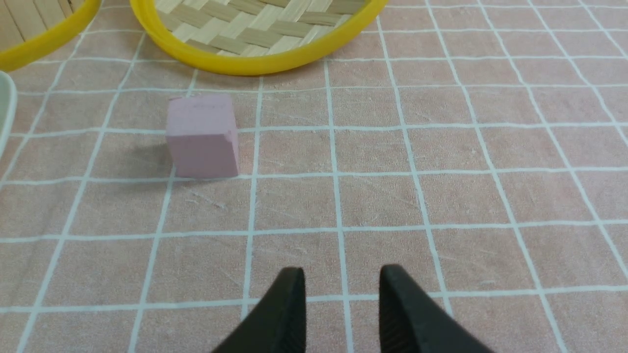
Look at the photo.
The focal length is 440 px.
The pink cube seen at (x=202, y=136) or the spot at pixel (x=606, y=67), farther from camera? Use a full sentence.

Between the pink cube seen at (x=202, y=136) and the spot at pixel (x=606, y=67), the object deeper in the scene is the spot at pixel (x=606, y=67).

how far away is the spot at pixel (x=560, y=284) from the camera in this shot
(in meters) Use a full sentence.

The distance between the lens and the spot at pixel (x=560, y=284) is 0.222 meters.

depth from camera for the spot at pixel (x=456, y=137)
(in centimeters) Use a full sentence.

The camera sees the spot at pixel (x=456, y=137) at a depth of 28.9 centimeters.

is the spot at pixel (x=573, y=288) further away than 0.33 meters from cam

No

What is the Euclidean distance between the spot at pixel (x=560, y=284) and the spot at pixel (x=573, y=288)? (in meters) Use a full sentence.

In the real scene, the spot at pixel (x=560, y=284) and the spot at pixel (x=573, y=288) are separated by 0.006 meters, point to point.

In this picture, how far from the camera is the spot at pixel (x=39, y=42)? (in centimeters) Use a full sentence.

In camera coordinates, the spot at pixel (x=39, y=42) has a depth of 33.2 centimeters.

